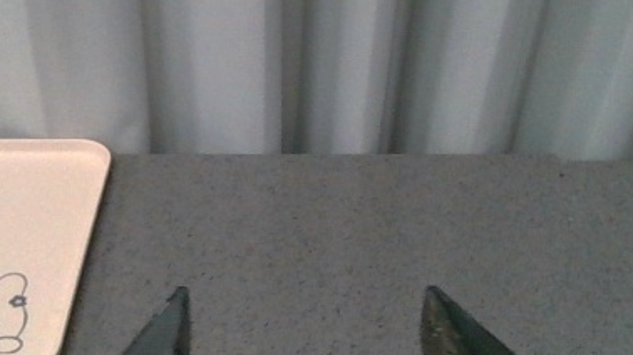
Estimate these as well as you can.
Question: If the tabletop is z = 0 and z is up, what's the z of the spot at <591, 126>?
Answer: 3.1 cm

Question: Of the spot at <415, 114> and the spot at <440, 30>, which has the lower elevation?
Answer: the spot at <415, 114>

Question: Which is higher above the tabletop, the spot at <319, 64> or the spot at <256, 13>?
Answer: the spot at <256, 13>

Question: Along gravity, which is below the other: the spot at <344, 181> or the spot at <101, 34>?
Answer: the spot at <344, 181>

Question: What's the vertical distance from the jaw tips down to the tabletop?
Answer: 25.9 cm

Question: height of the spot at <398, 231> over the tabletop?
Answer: 0.0 cm

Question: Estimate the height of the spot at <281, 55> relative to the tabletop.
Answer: 9.9 cm

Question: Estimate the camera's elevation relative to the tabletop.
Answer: 33.1 cm

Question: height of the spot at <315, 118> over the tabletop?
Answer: 3.0 cm

